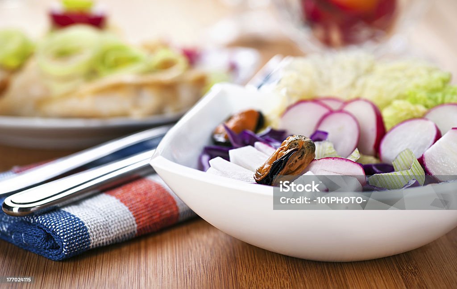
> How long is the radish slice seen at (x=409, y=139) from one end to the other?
3.5 centimetres
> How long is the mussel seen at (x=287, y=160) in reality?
3.5 centimetres
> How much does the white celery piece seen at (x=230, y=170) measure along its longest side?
2.5 centimetres
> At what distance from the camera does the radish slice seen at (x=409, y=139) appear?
42.2 centimetres
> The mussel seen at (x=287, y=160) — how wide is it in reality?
1.7 centimetres
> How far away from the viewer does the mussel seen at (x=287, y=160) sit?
37.9 centimetres
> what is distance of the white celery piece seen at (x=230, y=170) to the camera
39.5 centimetres
